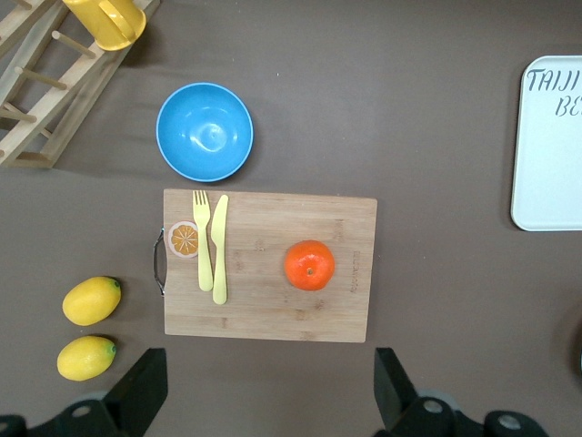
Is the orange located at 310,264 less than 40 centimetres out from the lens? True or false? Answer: false
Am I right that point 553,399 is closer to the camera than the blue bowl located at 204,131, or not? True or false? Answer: false
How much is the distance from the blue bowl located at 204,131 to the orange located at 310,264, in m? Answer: roughly 0.251 metres
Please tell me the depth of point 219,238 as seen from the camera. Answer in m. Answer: 0.545 metres or so.
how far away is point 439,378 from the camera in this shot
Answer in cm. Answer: Somewhere near 60.0 centimetres.
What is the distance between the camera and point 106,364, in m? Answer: 0.551 metres, roughly.
